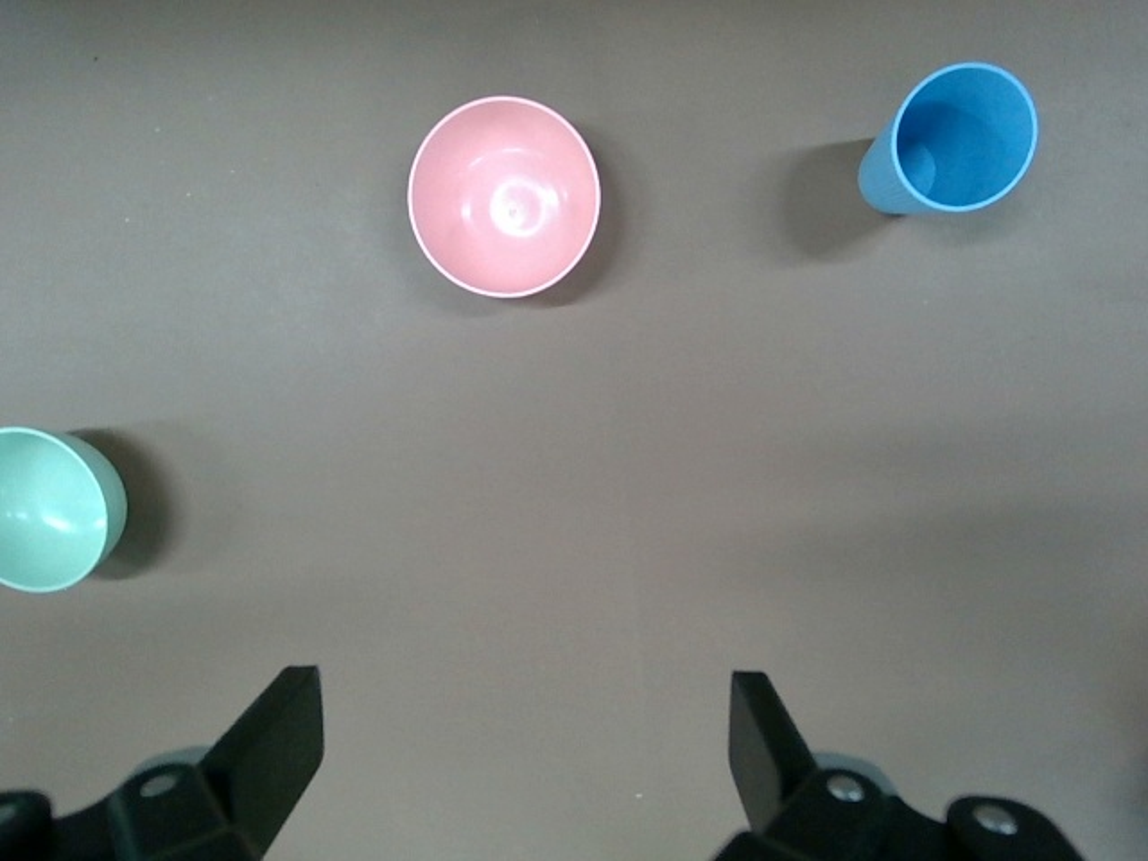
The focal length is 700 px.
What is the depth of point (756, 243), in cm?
52.2
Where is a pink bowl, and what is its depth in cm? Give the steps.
Position in the image: (504, 196)
Endpoints: (504, 97), (504, 296)
Apparent size = 296 − 97 = 199 px
Real size ≈ 13.6 cm
Distance = focal length × real size ÷ apparent size = 700 × 13.6 ÷ 199 = 47.8 cm
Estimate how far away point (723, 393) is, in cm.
54.2
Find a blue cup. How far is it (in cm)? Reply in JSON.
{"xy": [955, 151], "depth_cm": 47.2}
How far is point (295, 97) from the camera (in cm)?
53.6
